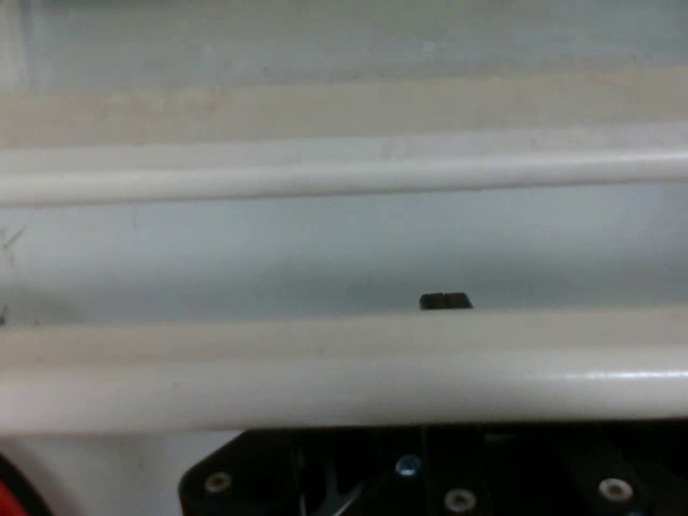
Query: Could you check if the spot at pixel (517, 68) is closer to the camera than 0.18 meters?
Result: no
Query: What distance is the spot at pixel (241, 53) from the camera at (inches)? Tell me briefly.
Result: The camera is separated from the spot at pixel (241, 53) by 12.1 inches.
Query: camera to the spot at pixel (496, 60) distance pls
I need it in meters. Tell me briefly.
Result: From the viewpoint of this photo, the spot at pixel (496, 60) is 0.307 meters away.
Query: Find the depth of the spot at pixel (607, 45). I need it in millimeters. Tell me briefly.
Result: Looking through the camera, the spot at pixel (607, 45) is about 307 millimeters away.
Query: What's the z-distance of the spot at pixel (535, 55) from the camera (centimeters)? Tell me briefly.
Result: The spot at pixel (535, 55) lies at roughly 30.7 centimeters from the camera.
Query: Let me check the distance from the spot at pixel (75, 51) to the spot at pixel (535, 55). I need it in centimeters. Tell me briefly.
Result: Straight-line distance, the spot at pixel (75, 51) to the spot at pixel (535, 55): 21.4 centimeters.
